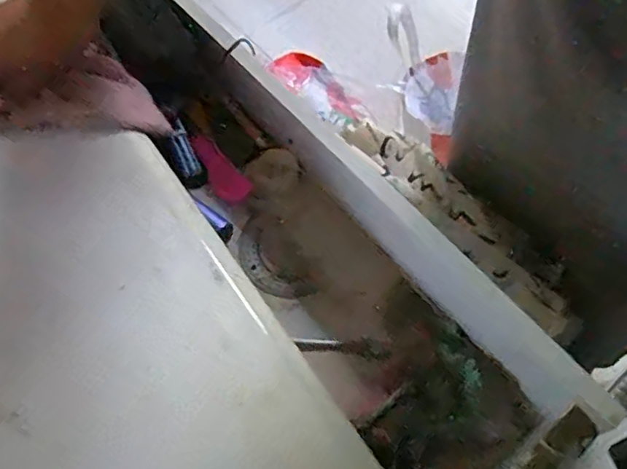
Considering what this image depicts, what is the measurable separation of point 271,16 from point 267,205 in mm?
1160

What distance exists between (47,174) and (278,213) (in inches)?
7.70

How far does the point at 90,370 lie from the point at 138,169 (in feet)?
0.520

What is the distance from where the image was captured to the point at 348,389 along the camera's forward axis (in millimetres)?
446

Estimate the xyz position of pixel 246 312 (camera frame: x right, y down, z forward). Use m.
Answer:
(-0.045, 0.053, 0.382)

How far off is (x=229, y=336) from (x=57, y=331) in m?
0.112

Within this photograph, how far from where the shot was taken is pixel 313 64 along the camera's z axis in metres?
1.131

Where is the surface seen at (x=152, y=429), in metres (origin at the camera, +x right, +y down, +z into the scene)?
(-0.099, 0.120, 0.346)

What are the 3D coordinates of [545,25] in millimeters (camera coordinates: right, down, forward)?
(221, -199, 535)

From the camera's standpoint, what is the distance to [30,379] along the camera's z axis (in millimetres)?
351

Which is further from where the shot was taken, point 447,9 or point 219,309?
point 447,9

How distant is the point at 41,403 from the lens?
1.128 feet

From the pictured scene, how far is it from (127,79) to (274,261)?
196mm

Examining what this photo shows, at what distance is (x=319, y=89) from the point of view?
109.7 cm

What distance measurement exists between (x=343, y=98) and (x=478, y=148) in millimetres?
399

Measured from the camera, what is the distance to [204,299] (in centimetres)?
38.5

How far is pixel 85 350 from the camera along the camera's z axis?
36.3cm

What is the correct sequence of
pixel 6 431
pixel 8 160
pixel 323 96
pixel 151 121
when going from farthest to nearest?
pixel 323 96 > pixel 151 121 > pixel 8 160 > pixel 6 431

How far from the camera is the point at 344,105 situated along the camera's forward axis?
105.7 cm

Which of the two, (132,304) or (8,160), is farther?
(8,160)

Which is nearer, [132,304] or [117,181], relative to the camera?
[132,304]

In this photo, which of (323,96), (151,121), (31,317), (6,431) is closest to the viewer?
(6,431)

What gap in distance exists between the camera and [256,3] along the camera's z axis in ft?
5.035
